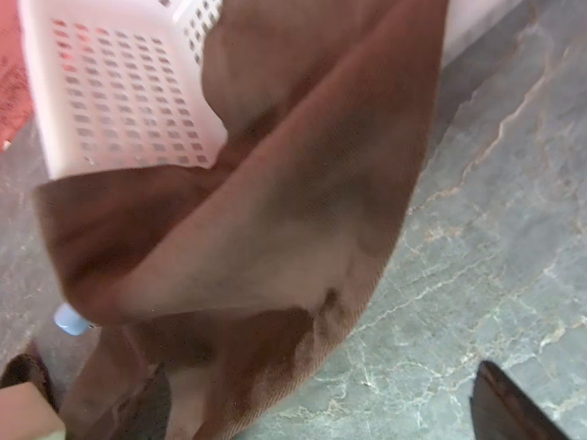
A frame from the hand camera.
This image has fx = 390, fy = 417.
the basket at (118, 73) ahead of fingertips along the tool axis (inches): 8.5
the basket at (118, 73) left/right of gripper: left
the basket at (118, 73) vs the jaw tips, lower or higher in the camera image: higher
